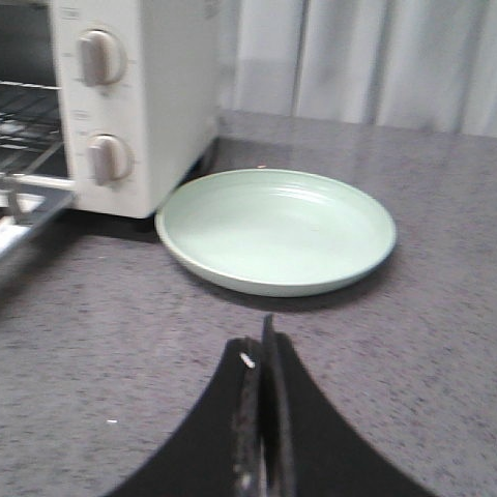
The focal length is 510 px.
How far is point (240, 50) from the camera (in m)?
0.721
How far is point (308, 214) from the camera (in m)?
0.480
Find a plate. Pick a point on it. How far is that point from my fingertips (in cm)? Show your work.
Where the fingertips would meet: at (262, 376), depth ≈ 11.7 cm
Plate: at (260, 232), depth ≈ 45.2 cm
Forward = object depth - fingertip depth = 45.2 - 11.7 = 33.5 cm
Right of the fingertips ≈ 0.7 cm
Down from the fingertips ≈ -3.6 cm
Straight-line distance = sqrt(forward^2 + right^2 + down^2) = sqrt(33.5^2 + 0.7^2 + (-3.6)^2) = 33.7 cm
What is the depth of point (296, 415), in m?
0.080
